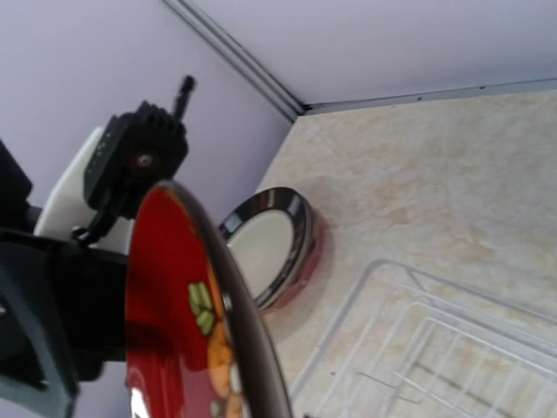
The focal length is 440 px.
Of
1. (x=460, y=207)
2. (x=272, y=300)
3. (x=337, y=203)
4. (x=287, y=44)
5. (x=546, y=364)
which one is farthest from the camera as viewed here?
(x=287, y=44)

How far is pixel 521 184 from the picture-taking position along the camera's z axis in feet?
1.421

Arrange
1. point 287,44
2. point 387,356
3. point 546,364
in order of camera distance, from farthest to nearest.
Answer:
point 287,44
point 387,356
point 546,364

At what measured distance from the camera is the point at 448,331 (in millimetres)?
408

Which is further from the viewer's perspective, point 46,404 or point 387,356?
point 387,356

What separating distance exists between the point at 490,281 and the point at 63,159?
0.615 meters

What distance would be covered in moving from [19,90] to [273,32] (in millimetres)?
419

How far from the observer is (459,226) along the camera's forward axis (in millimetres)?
463

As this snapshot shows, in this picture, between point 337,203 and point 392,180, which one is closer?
point 392,180

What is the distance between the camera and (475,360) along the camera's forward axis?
372 mm

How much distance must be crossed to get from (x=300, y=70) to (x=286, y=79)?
0.188 feet

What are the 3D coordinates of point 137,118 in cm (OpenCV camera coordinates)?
(-6.0, -4.0, 19.0)

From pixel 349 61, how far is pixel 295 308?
0.398 meters

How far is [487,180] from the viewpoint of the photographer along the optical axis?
0.467 meters

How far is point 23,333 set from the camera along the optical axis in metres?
0.172

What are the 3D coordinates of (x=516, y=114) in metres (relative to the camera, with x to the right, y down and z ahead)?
(0.289, -0.113, 0.484)

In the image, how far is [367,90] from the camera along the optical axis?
73.6 cm

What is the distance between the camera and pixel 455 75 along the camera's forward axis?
593 millimetres

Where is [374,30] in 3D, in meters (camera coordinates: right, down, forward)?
(0.143, -0.254, 0.599)

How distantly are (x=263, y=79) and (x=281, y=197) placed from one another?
1.034 ft

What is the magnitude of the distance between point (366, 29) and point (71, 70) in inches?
18.06

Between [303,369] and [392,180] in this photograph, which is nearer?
[303,369]

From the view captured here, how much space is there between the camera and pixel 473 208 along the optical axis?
46.3 cm
